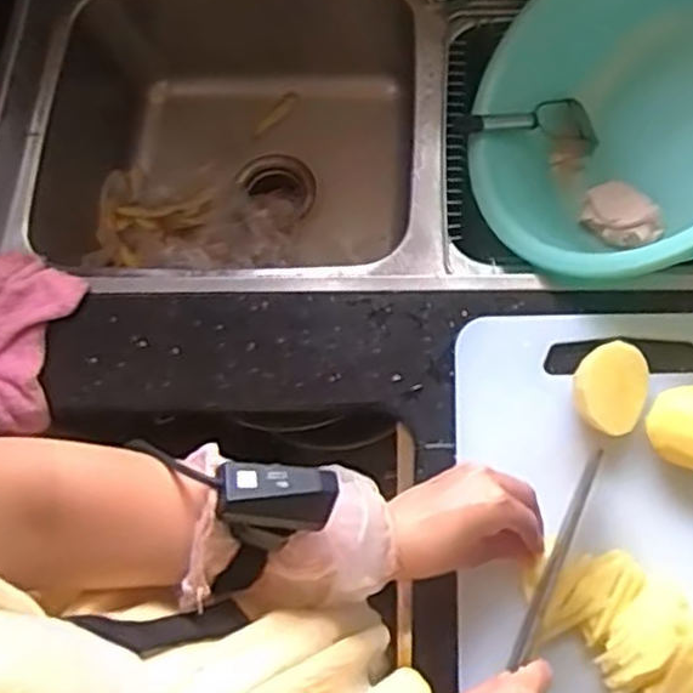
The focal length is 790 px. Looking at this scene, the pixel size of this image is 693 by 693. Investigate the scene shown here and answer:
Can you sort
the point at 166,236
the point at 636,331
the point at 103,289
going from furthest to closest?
the point at 166,236
the point at 103,289
the point at 636,331

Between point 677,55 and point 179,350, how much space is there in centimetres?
57.4

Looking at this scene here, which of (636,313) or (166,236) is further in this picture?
(166,236)

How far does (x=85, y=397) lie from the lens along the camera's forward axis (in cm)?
75.2

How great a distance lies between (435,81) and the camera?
0.82 metres

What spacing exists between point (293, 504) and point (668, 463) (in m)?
0.33

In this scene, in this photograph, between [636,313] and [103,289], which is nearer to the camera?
[636,313]

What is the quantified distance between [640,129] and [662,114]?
0.03m

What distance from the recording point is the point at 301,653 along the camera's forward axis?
0.52 m

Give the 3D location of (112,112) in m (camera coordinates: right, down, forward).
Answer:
(-0.303, -0.312, 1.059)

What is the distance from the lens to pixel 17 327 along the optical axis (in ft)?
2.50

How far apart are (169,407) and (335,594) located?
0.26 m

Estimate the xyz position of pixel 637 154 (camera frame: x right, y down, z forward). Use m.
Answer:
(0.322, -0.211, 0.822)

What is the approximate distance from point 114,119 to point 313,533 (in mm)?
737

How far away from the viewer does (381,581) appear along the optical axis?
0.57 metres

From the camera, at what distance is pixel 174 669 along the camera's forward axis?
1.522 feet

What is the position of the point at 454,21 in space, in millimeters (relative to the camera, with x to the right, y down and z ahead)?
(119, -364, 835)

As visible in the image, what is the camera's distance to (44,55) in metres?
0.87

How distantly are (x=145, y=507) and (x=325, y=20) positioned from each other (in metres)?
0.69

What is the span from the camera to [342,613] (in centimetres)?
59.2

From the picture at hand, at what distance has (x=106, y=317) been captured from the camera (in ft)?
2.50

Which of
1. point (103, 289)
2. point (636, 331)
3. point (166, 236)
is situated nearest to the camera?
point (636, 331)
